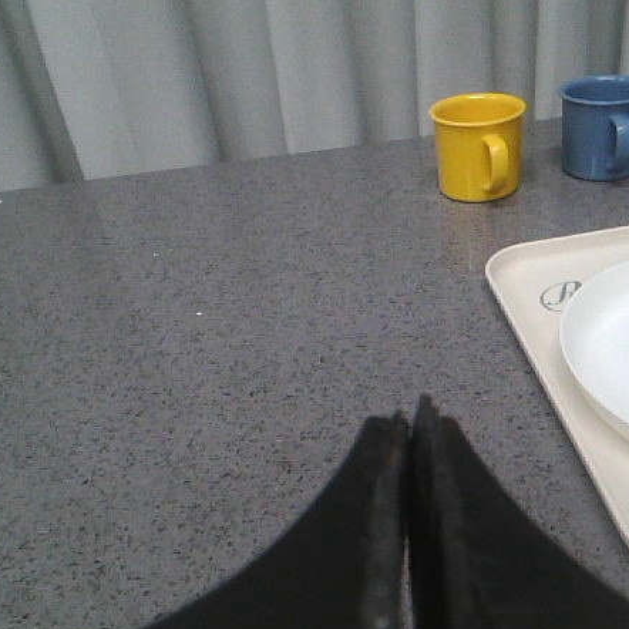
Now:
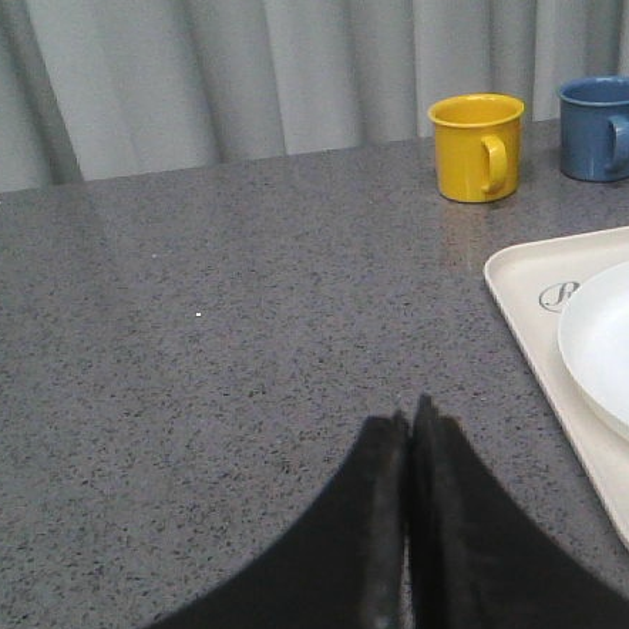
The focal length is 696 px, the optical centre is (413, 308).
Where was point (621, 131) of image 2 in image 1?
[622, 130]
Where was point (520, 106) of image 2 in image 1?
[521, 105]
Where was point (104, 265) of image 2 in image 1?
[105, 264]
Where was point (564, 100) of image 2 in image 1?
[565, 99]
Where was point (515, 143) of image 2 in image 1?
[517, 142]
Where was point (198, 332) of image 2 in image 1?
[199, 331]
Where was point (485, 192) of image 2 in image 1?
[487, 191]
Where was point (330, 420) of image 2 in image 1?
[332, 420]
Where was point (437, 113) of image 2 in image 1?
[438, 112]
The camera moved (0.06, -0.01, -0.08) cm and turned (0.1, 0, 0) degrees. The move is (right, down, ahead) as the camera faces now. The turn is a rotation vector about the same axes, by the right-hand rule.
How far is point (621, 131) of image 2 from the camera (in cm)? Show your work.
Same point in image 1: (622, 130)
Lens distortion: small
With the camera's turn undone = (622, 130) rotated by (-0.1, 0, 0) degrees = (622, 131)
Shift in x = 622 - 621 = 1 px, too small to triangulate
Depth by eye ≈ 54.3 cm
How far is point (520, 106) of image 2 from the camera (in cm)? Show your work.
Same point in image 1: (521, 105)
Lens distortion: small
With the camera's turn undone = (521, 105) rotated by (-0.1, 0, 0) degrees = (521, 106)
Shift in x = 521 - 520 = 1 px, too small to triangulate
Depth by eye ≈ 56.3 cm
